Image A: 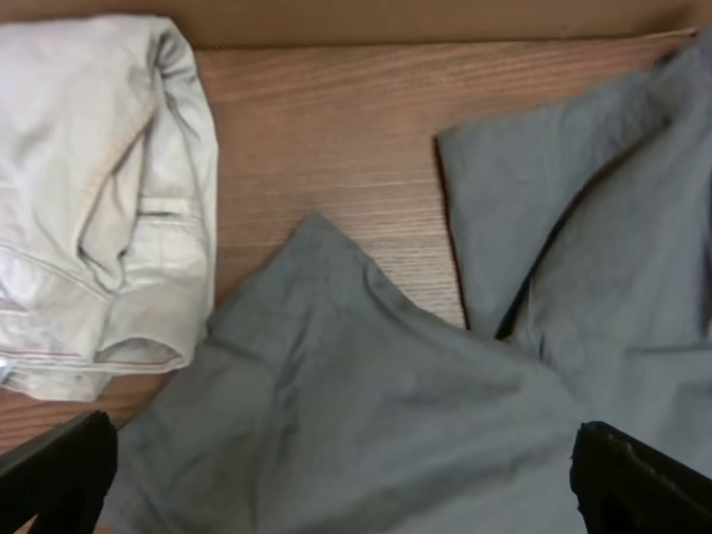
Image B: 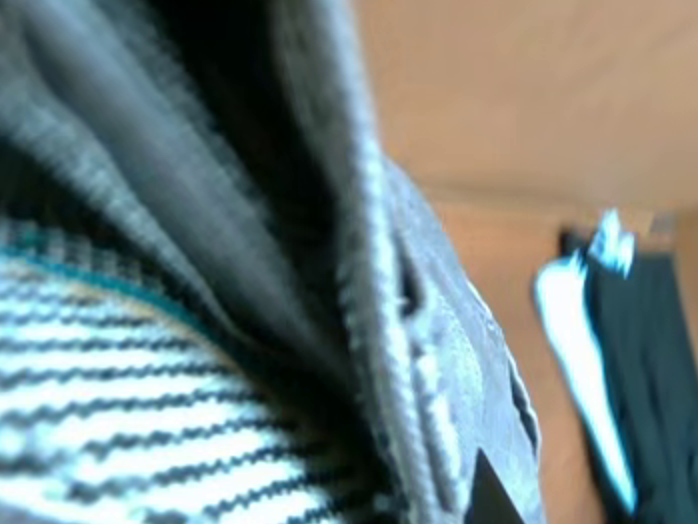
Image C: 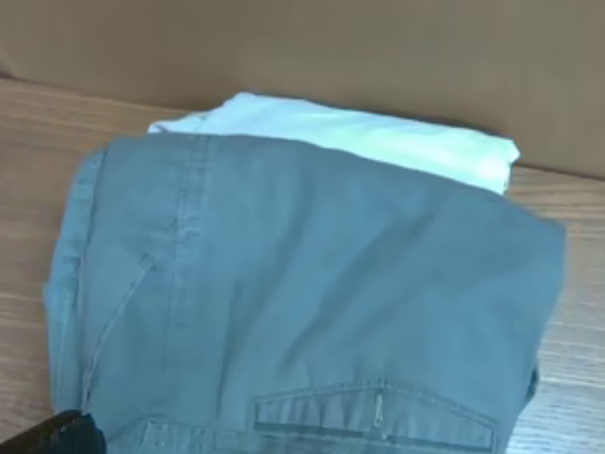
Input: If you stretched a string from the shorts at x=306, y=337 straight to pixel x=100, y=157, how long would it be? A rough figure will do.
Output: The straight-line distance between the shorts at x=306, y=337 and pixel x=100, y=157 is 15 centimeters.
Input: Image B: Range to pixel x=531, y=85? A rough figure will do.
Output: Seen from the camera, pixel x=531, y=85 lies at a depth of 40 centimeters.
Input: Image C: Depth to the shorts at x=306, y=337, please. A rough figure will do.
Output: From the look of it, the shorts at x=306, y=337 are 35 centimeters from the camera.
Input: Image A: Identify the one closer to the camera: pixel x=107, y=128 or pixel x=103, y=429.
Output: Between pixel x=107, y=128 and pixel x=103, y=429, the lens is nearest to pixel x=103, y=429.
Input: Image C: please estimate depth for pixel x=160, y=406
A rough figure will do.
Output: In camera coordinates, pixel x=160, y=406 has a depth of 36 centimeters.
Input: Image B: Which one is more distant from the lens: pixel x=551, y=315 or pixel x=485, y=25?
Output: Comparing pixel x=551, y=315 with pixel x=485, y=25, the object at greater depth is pixel x=551, y=315.
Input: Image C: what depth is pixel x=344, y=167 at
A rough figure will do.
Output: The camera depth at pixel x=344, y=167 is 37 centimeters.
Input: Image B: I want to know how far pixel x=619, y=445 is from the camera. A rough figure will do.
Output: In camera coordinates, pixel x=619, y=445 has a depth of 70 centimeters.
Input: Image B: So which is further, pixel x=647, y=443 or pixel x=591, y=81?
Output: Of pixel x=647, y=443 and pixel x=591, y=81, the one farther from the camera is pixel x=647, y=443.
